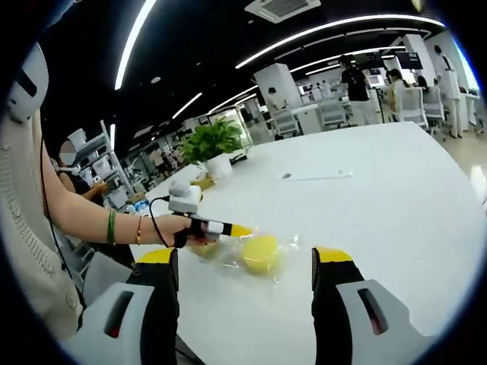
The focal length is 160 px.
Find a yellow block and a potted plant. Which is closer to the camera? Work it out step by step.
Yellow block: at (260, 253), depth ≈ 27.8 cm
Potted plant: at (213, 145), depth ≈ 84.0 cm
Comparison: 27.8 < 84.0
Closer: yellow block
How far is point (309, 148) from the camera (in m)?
0.783
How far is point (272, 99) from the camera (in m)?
5.003
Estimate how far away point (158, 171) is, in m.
5.276
